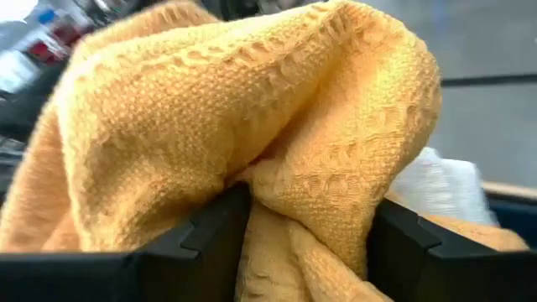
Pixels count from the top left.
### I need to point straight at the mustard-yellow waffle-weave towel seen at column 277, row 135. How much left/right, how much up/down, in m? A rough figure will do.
left by 0.01m; up by 0.03m

